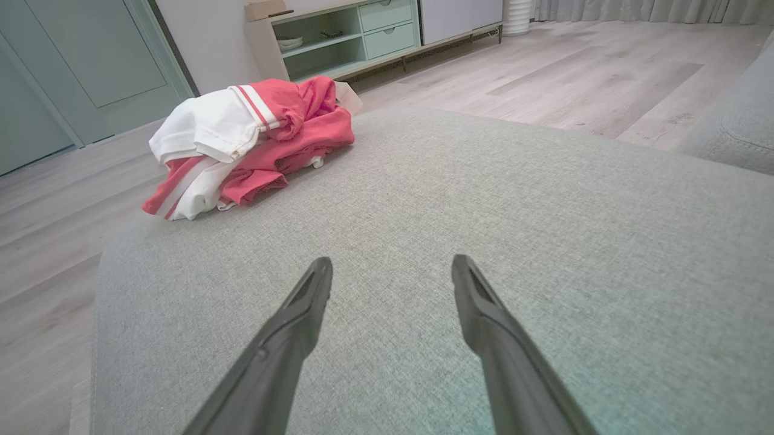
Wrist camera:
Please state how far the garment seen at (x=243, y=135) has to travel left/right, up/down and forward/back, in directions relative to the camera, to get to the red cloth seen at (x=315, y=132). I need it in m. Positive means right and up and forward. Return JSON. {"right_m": 0.059, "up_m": 0.015, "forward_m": 0.034}
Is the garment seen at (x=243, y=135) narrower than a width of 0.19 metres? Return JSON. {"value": true}
